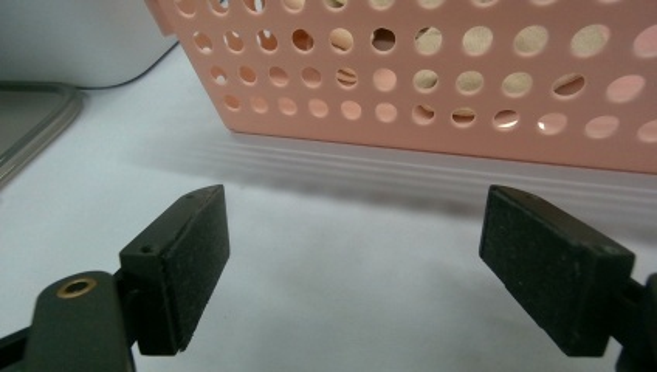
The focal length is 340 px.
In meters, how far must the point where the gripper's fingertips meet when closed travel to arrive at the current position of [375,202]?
0.029

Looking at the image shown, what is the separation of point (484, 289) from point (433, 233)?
2.6 centimetres

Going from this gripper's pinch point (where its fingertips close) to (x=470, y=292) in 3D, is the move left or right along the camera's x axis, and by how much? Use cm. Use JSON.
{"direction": "right", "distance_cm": 3.8}

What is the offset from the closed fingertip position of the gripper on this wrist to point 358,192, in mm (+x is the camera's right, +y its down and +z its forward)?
(5, -6, 31)

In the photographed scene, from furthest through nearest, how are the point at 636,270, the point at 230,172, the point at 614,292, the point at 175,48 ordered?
1. the point at 175,48
2. the point at 230,172
3. the point at 636,270
4. the point at 614,292

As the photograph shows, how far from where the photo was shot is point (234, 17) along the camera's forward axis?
0.408 ft

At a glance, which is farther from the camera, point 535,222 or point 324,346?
point 324,346

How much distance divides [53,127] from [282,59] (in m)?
0.169

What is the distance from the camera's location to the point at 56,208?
166 mm

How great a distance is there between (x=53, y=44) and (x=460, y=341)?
277 millimetres

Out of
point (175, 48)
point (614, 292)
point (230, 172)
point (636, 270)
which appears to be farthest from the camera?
point (175, 48)

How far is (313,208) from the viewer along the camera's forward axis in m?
0.142

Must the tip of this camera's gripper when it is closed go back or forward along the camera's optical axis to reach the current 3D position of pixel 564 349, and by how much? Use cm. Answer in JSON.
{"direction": "back", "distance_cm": 4.6}

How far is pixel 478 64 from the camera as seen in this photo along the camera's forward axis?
11.1 cm

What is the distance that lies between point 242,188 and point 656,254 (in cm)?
15.4

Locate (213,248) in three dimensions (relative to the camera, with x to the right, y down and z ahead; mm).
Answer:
(-29, 16, 87)

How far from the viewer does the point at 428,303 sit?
0.359 ft

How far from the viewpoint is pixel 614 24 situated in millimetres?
91

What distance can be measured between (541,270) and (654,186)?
0.091 m

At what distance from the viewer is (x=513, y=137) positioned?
0.425ft

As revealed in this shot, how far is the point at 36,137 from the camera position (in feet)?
0.655

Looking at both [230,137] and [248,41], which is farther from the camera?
[230,137]

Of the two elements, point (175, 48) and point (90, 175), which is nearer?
point (90, 175)

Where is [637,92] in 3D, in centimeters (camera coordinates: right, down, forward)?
(9.6, -2.9, 10.3)

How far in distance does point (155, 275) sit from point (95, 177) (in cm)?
14.7

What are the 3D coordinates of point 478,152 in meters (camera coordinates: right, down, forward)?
(0.064, -0.014, 0.142)

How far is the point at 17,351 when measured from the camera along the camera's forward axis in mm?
55
